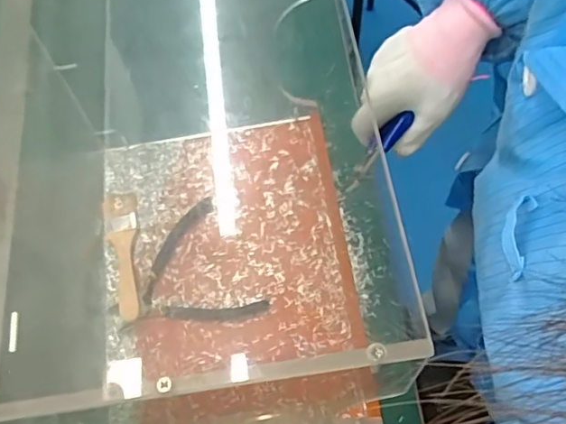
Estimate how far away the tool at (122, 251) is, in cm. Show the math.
Edge pixels: (119, 195), (127, 325)
Actual span parallel to the image plane ≈ 13.1 cm
Span in pixels = √((127 - 119)² + (325 - 195)²) = 130 px
Focal length ≈ 540 px
Distance from the camera = focal length · actual span / span in pixels = 540 · 13.1 / 130 = 54.4 cm
